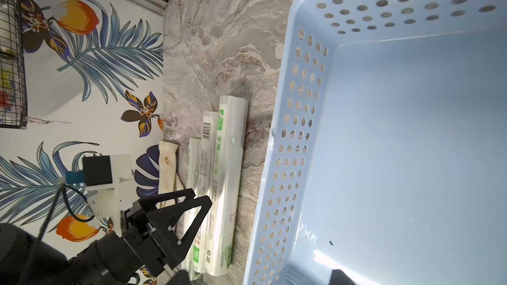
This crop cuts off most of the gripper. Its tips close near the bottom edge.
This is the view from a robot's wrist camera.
Q: Should the TCP slide left or right to align with the light-blue basket @ column 406, row 184?
A: Right
Q: What forward distance along the tool axis separates the fingertips from the light-blue basket @ column 406, row 184? (Unit: cm)
A: 10.2cm
